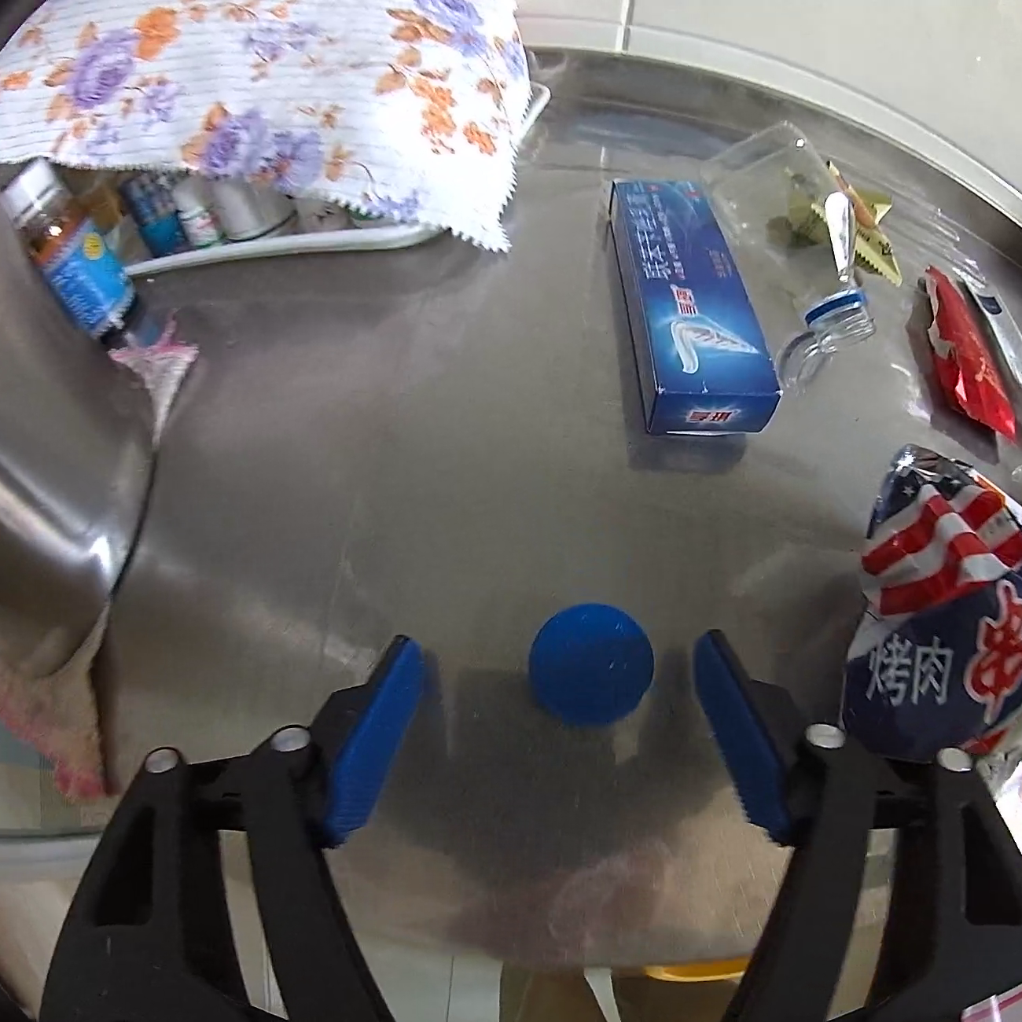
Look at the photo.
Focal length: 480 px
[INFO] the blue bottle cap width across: 32 mm.
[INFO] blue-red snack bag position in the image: column 947, row 620
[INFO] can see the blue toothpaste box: Yes.
